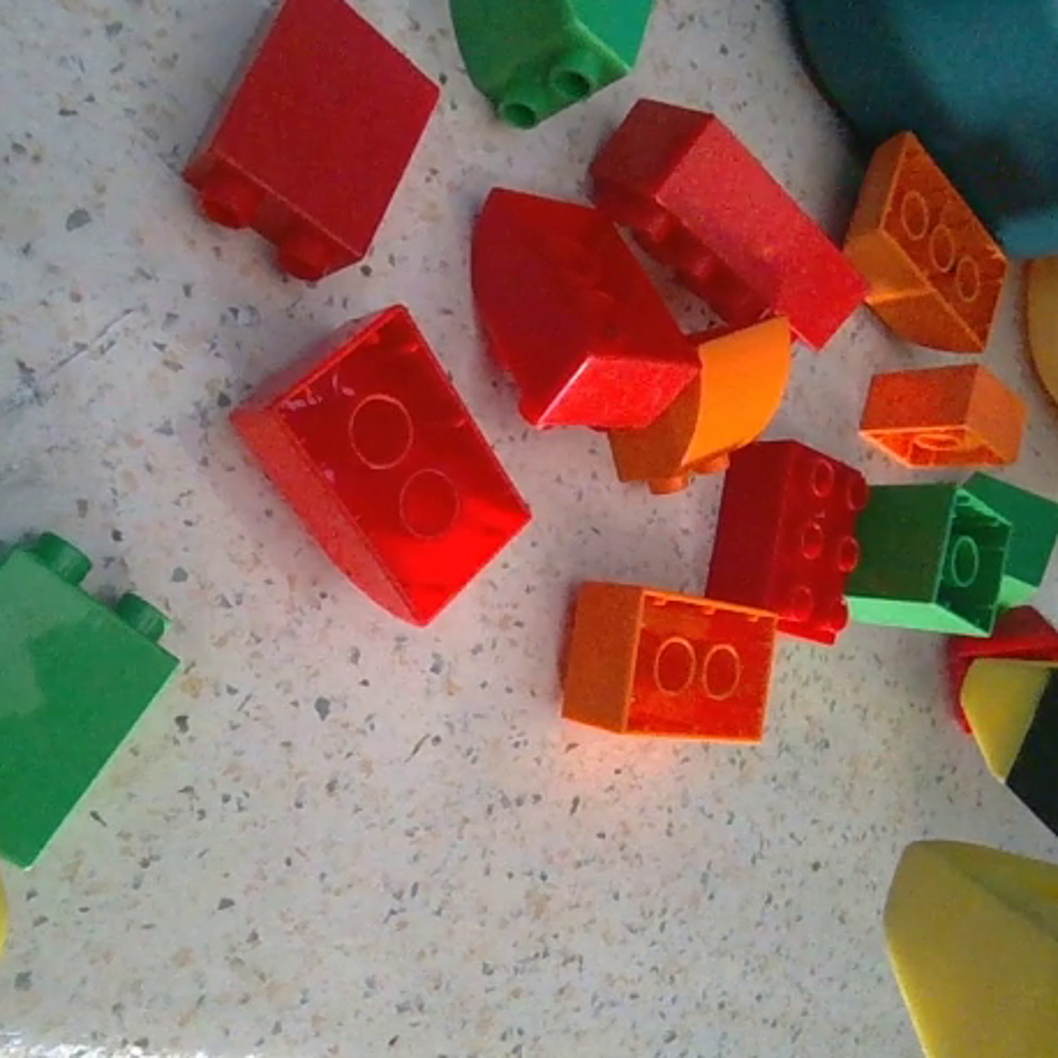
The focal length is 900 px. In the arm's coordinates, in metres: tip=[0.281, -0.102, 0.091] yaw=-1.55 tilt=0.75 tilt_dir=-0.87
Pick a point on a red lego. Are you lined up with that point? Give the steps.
Red lego: pixel (303, 151)
Where the gripper would land if lowered straight down: (178, 733)
Offset right in the image ≈ 0.016 m
Offset up in the image ≈ 0.100 m
Image right, in the arm's axes = (cos(yaw), sin(yaw)) = (cos(-1.55), sin(-1.55)) = (0.021, -1.000)
Image up, in the arm's axes = (-sin(yaw), cos(yaw)) = (1.000, 0.021)
Move = offset right × image right + offset up × image up = 0.016 × (0.021, -1.000) + 0.100 × (1.000, 0.021) = (0.100, -0.014) m
Goal = tip + move = (0.281, -0.102) + (0.100, -0.014) = (0.381, -0.116) m
Distance to move = √(0.100² + (-0.014)²) = 0.101 m
Lined up (within 0.02 m)? 0.101 ≥ 0.02, so no
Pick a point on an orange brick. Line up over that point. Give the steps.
Orange brick: pixel (920, 243)
Where the gripper would land if lowered straight down: (178, 733)
Offset right in the image ≈ 0.202 m
Offset up in the image ≈ 0.115 m
Image right, in the arm's axes = (cos(yaw), sin(yaw)) = (cos(-1.55), sin(-1.55)) = (0.021, -1.000)
Image up, in the arm's axes = (-sin(yaw), cos(yaw)) = (1.000, 0.021)
Move = offset right × image right + offset up × image up = 0.202 × (0.021, -1.000) + 0.115 × (1.000, 0.021) = (0.119, -0.200) m
Goal = tip + move = (0.281, -0.102) + (0.119, -0.200) = (0.400, -0.302) m
Distance to move = √(0.119² + (-0.200)²) = 0.233 m
Lined up before moving (within 0.02 m)? 0.233 ≥ 0.02, so no
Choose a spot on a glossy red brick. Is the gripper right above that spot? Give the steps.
Glossy red brick: pixel (786, 553)
Where the gripper would land if lowered straight down: (178, 733)
Offset right in the image ≈ 0.146 m
Offset up in the image ≈ 0.029 m
Image right, in the arm's axes = (cos(yaw), sin(yaw)) = (cos(-1.55), sin(-1.55)) = (0.021, -1.000)
Image up, in the arm's axes = (-sin(yaw), cos(yaw)) = (1.000, 0.021)
Move = offset right × image right + offset up × image up = 0.146 × (0.021, -1.000) + 0.029 × (1.000, 0.021) = (0.032, -0.145) m
Goal = tip + move = (0.281, -0.102) + (0.032, -0.145) = (0.313, -0.247) m
Distance to move = √(0.032² + (-0.145)²) = 0.148 m
Lined up (within 0.02 m)? 0.148 ≥ 0.02, so no
